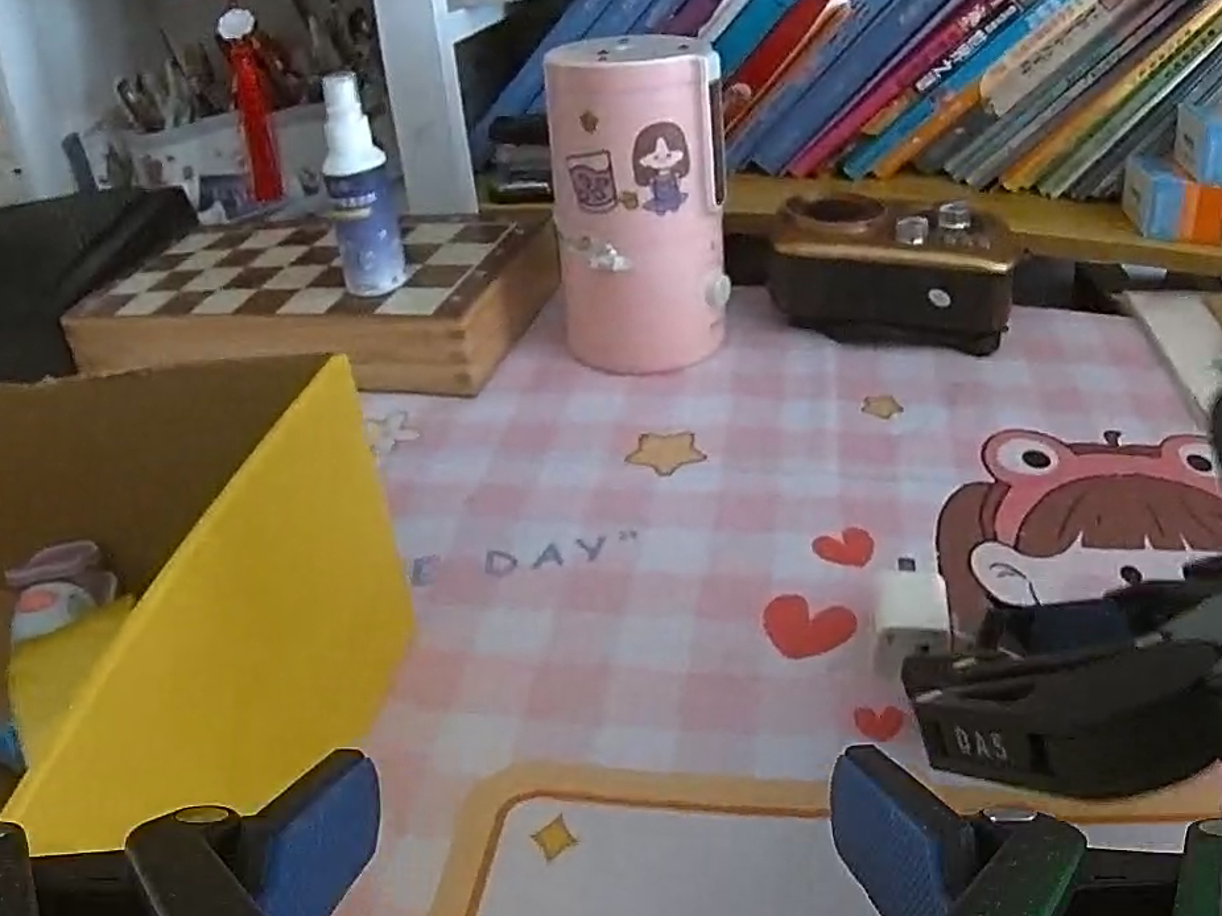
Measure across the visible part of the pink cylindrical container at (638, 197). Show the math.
Actual size ≈ 8.1 cm
Edges: (553, 211), (721, 199)
Size in the image = sqrt((721 - 553)^2 + (211 - 199)^2) = 168 px
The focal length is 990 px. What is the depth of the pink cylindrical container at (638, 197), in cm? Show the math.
Depth = focal length * actual size / size in the image = 990 * 8.1 / 168 = 47.7 cm
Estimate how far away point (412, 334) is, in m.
0.475
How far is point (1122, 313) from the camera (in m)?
0.535
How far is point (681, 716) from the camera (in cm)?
31.8
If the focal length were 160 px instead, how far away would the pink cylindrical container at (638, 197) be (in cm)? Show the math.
Depth = focal length * actual size / size in the image = 160 * 8.1 / 168 = 7.7 cm
